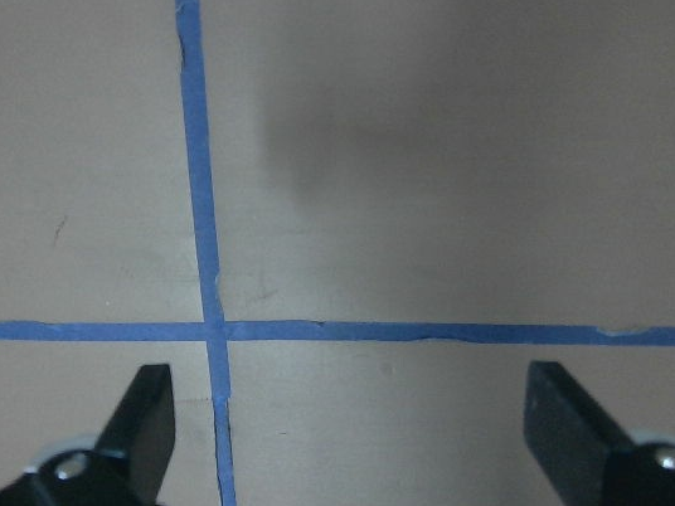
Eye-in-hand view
Query: Figure out whether the blue tape grid located at (x=215, y=331) lies left or right of the hand.
A) left
B) right
Result: A) left
Query: how much further does the gripper need to advance to be level with the blue tape grid located at (x=215, y=331)
A) 119 mm
B) 54 mm
Result: A) 119 mm
